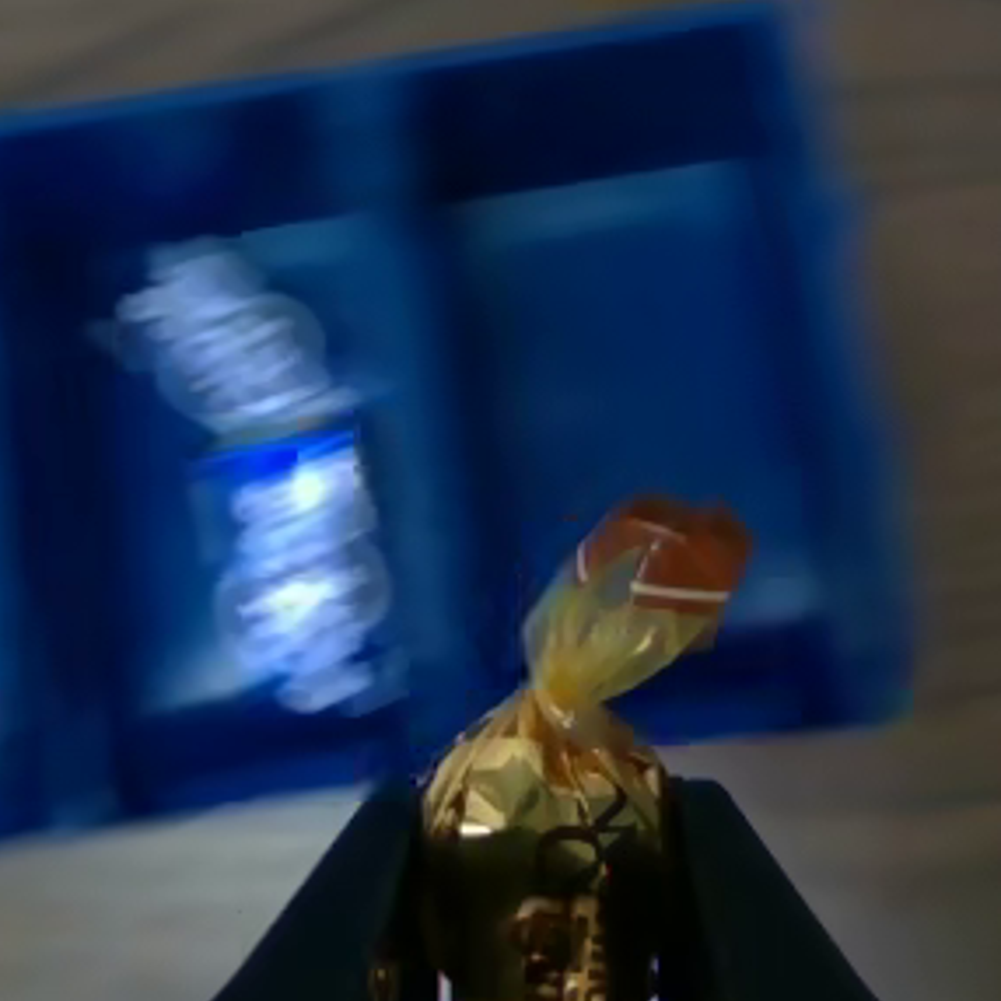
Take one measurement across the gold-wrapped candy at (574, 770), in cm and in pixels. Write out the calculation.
Real size: about 1.6 cm
Edges: (456, 745), (662, 789)
Apparent size = sqrt((662 - 456)^2 + (789 - 745)^2) = 211 px
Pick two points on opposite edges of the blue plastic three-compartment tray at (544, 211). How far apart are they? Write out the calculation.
Real size: about 17.0 cm
Edges: (132, 99), (231, 795)
Apparent size = sqrt((231 - 132)^2 + (795 - 99)^2) = 703 px
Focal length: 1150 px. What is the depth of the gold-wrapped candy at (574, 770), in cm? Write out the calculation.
Distance = focal length * real size / apparent size = 1150 * 1.6 / 211 = 8.7 cm
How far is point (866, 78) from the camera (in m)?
0.341
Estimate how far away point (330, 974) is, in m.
0.063
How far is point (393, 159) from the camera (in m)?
0.254
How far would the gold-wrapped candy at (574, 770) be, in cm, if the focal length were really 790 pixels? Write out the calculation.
Distance = focal length * real size / apparent size = 790 * 1.6 / 211 = 6.0 cm
